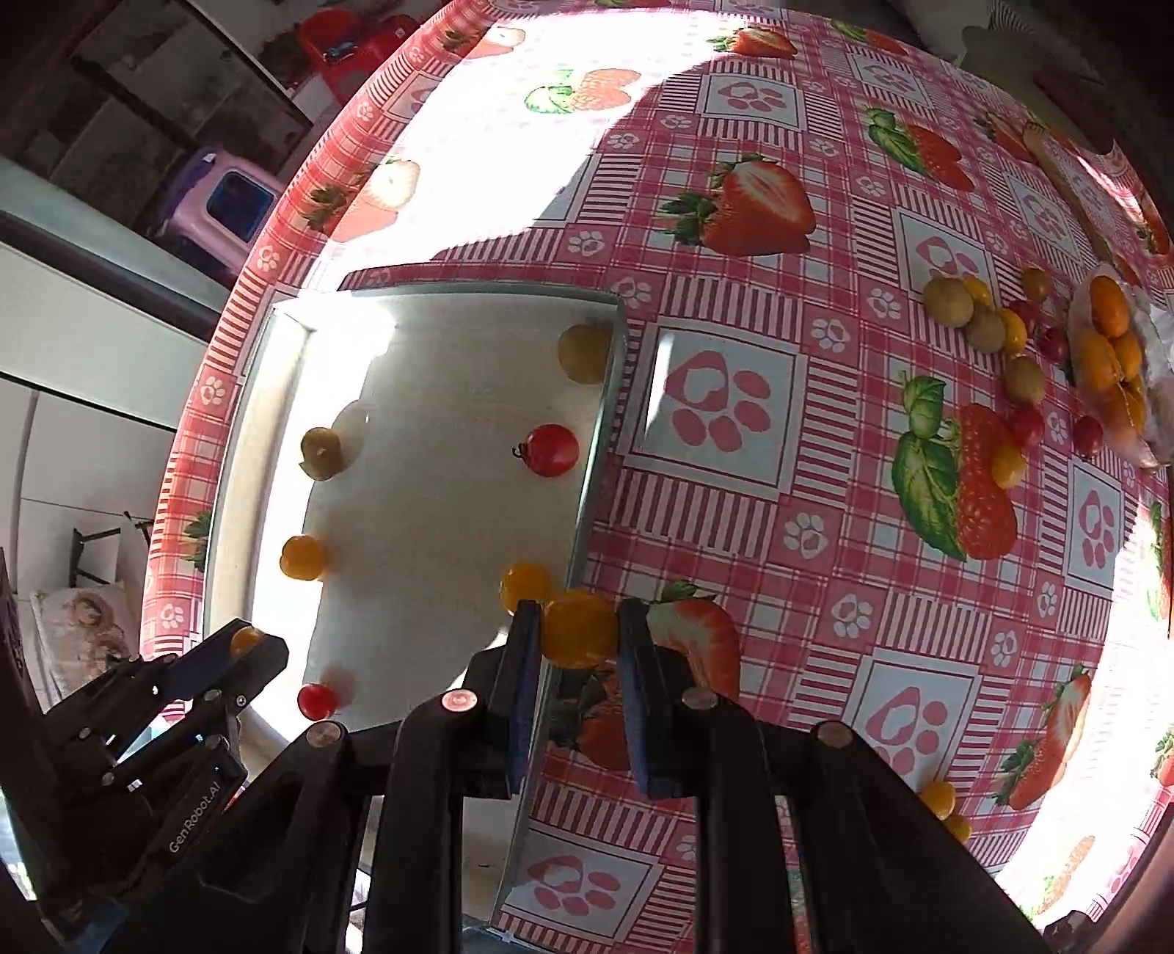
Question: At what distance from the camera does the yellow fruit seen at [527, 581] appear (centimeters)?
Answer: 17.4 cm

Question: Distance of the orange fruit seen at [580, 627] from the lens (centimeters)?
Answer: 11.3 cm

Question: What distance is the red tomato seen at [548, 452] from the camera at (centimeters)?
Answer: 17.8 cm

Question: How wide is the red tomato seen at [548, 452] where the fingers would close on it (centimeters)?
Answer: 2.2 cm

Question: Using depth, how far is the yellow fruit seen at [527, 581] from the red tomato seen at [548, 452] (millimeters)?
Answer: 51 mm

